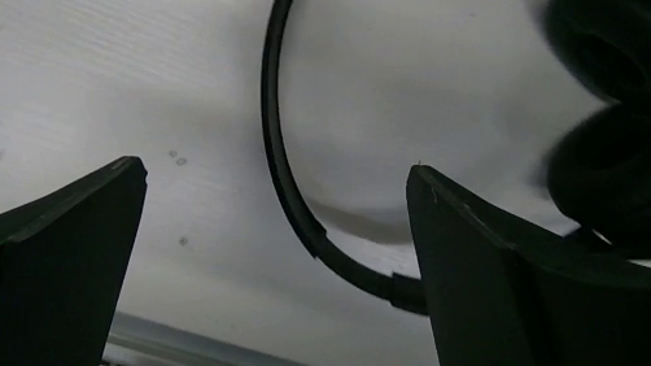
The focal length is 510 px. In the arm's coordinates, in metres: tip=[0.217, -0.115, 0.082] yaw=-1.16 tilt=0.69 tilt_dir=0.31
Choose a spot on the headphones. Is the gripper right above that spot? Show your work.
Headphones: at (625, 20)
Going straight down, the gripper lands at: (267, 122)
Offset right in the image ≈ 0.120 m
Offset up in the image ≈ 0.044 m
Image right, in the arm's axes = (cos(yaw), sin(yaw)) = (cos(-1.16), sin(-1.16)) = (0.399, -0.917)
Image up, in the arm's axes = (-sin(yaw), cos(yaw)) = (0.917, 0.399)
Move = offset right × image right + offset up × image up = 0.120 × (0.399, -0.917) + 0.044 × (0.917, 0.399) = (0.088, -0.092) m
Goal = tip + move = (0.217, -0.115) + (0.088, -0.092) = (0.305, -0.207) m
Distance to move = √(0.088² + (-0.092)²) = 0.127 m
Lined up (within 0.02 m)? 0.127 ≥ 0.02, so no
